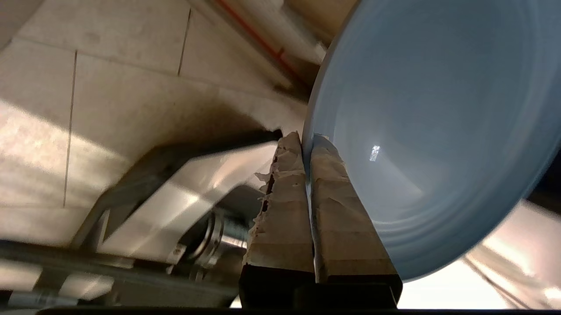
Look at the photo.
**How far is the surface at 116,64 located from the surface at 57,18, in millimeters?**
roughly 109 millimeters

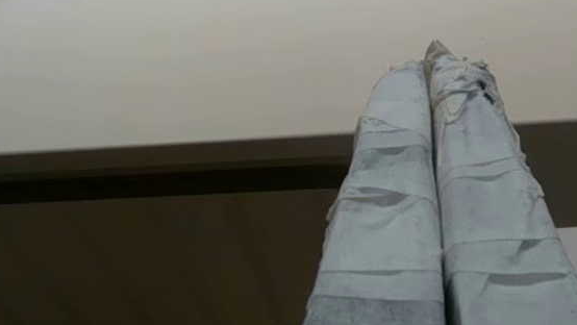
**How far is the surface at 277,226 located from the surface at 197,53, in millimeters?**
roughly 99 millimeters

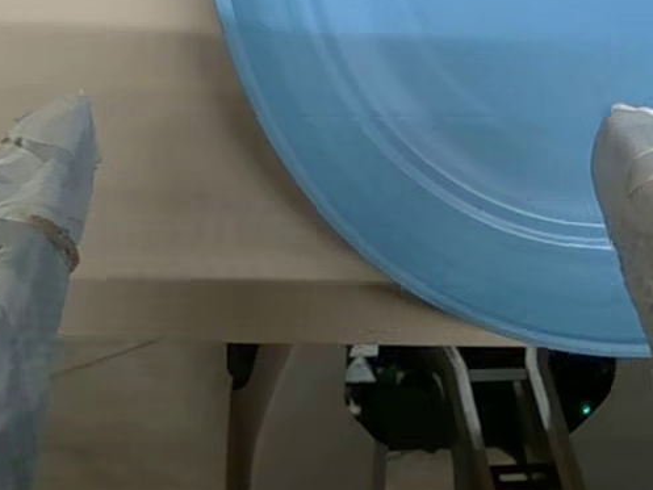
**How far is the surface at 188,467 located from the surface at 335,308, in millimeters?**
roughly 1177 millimeters

